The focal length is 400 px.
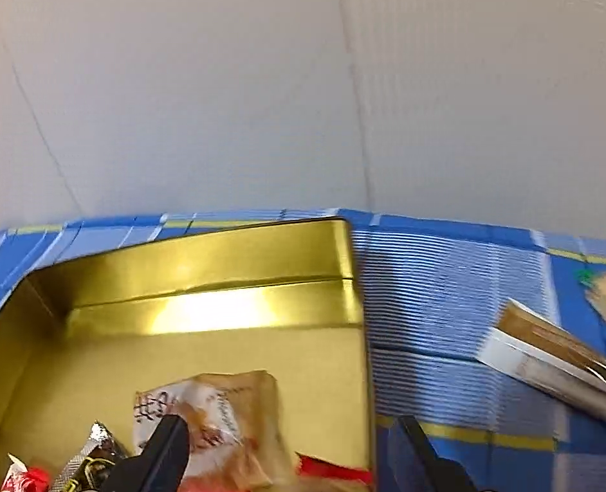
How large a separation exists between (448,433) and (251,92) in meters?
0.299

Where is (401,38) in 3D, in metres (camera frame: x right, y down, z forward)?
(0.074, -0.161, 0.265)

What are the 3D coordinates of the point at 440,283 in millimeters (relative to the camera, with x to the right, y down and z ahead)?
(91, 23, 249)

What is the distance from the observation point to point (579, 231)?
298mm

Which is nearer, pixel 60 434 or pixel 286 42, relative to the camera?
pixel 60 434

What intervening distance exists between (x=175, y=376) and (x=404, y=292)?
15.5cm

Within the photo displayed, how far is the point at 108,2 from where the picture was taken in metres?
0.292

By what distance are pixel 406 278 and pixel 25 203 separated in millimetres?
554

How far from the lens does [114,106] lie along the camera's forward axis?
14.36 inches

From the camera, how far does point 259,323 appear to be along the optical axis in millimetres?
247

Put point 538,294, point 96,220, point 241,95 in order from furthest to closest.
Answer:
1. point 96,220
2. point 241,95
3. point 538,294

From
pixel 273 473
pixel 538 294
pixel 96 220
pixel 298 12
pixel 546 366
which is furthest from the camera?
pixel 96 220

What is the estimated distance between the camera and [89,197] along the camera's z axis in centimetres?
45.2

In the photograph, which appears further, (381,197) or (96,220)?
(96,220)

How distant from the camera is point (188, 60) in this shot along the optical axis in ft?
1.047

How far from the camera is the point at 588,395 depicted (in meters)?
0.155

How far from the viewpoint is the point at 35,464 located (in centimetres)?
17.8

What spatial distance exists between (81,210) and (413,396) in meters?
0.473

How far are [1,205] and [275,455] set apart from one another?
623 mm

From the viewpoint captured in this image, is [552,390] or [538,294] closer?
[552,390]

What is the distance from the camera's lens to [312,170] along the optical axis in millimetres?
357

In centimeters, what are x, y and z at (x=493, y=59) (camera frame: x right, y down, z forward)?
(14.3, -14.7, 25.0)

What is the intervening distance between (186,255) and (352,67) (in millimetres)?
193
